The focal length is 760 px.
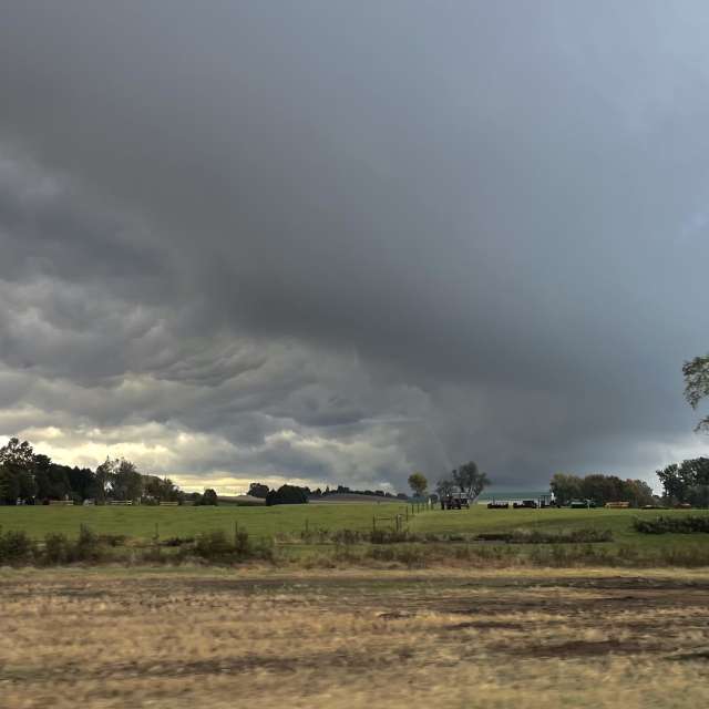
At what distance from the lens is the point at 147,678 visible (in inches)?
520

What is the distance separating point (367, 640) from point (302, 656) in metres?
2.14

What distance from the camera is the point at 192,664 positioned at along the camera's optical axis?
1442 cm

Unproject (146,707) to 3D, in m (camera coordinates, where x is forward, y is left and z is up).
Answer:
(11.23, 3.09, -5.24)

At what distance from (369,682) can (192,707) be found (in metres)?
3.15

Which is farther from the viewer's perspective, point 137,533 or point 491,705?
point 137,533

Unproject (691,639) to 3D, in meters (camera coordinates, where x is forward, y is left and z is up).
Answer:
(17.19, -7.67, -6.49)

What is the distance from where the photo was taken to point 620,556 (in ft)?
140

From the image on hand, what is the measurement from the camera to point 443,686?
12.6m

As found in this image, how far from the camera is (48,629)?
60.6ft

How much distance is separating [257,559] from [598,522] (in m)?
44.6

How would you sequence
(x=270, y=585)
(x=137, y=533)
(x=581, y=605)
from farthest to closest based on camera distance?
(x=137, y=533)
(x=270, y=585)
(x=581, y=605)

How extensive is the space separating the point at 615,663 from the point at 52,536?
123 feet

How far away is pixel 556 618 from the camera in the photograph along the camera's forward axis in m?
20.3

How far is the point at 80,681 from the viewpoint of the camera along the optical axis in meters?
13.0

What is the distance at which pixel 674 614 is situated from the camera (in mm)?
21297

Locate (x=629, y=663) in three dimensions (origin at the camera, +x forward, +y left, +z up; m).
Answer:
(14.66, -5.34, -5.98)

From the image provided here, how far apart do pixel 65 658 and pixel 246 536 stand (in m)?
28.5

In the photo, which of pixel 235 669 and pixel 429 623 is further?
pixel 429 623

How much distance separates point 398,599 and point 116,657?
11.5 m

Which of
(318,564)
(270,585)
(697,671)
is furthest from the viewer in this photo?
(318,564)

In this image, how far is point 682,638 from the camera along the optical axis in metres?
17.4

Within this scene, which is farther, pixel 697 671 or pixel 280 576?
pixel 280 576
